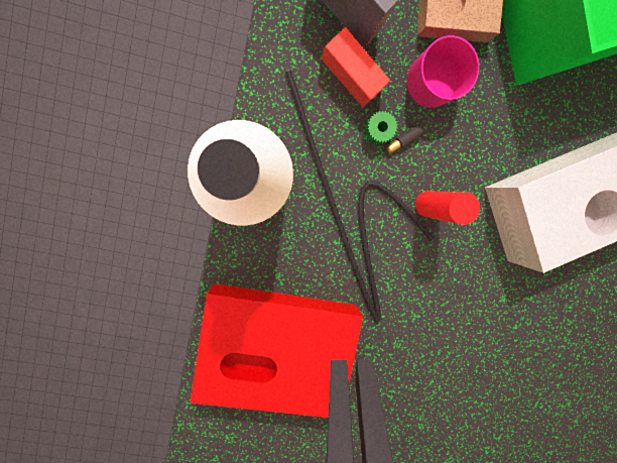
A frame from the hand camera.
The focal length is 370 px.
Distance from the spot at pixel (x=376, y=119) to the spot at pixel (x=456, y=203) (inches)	5
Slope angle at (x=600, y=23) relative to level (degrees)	0
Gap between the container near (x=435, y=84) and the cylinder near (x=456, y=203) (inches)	3
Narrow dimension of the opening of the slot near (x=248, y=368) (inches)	1
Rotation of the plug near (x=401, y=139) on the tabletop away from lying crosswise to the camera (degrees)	31
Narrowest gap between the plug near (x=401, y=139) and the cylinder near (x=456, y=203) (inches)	2
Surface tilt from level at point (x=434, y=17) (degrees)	0
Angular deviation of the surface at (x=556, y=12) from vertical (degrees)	0
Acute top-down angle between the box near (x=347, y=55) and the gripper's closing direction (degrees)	46
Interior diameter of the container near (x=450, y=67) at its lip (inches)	2
